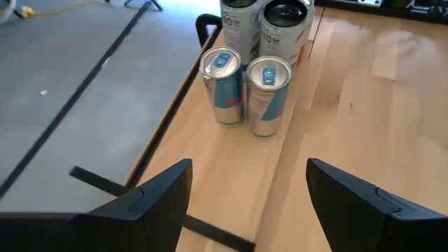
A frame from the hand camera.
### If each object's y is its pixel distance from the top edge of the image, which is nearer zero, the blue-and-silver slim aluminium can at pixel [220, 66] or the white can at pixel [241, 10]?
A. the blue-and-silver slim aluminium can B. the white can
B. the white can

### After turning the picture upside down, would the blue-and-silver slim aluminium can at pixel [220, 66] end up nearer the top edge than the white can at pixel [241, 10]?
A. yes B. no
A. yes

